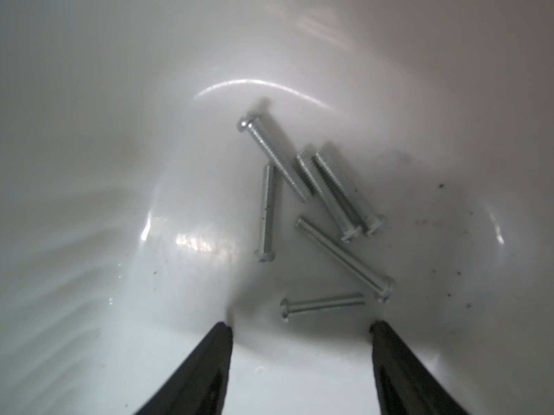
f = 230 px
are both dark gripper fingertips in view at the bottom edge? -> yes, both are
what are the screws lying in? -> a white container
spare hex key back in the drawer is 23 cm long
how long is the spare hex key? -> The spare hex key is 23 cm long.
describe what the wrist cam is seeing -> A few small silver screws lie scattered at the bottom of a glossy white container, with two dark gripper fingers reaching in from the bottom edge.
Say the depth of the screws near x=342, y=254. Answer in millimeters. -> 86
what is distance of the spot at pixel x=388, y=102 to the camera
Answer in millimeters. -> 73
Please report the distance between the lens and the spot at pixel x=172, y=211. Answer in millimeters. -> 87
At what distance from the camera does the point near x=266, y=212 appear, in millimeters? -> 84
